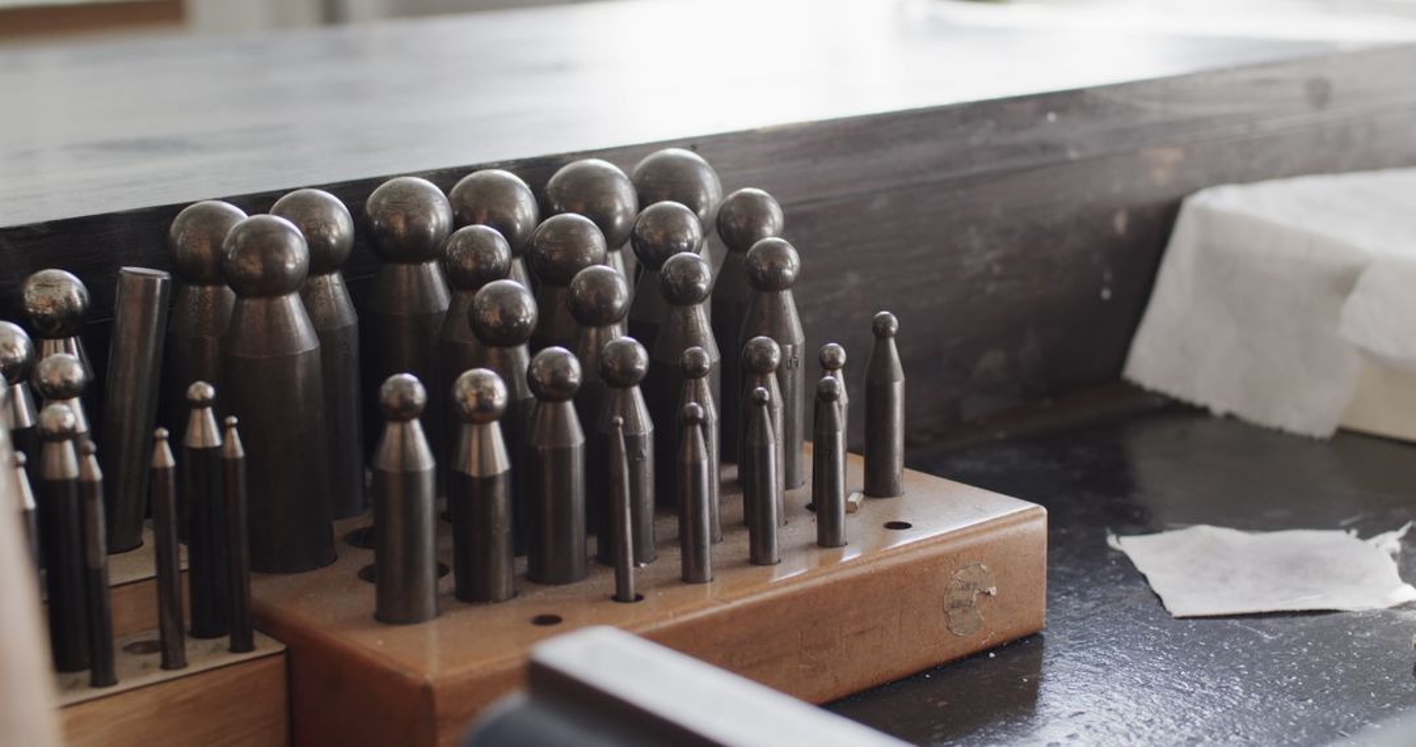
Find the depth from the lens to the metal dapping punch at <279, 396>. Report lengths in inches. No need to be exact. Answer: 25
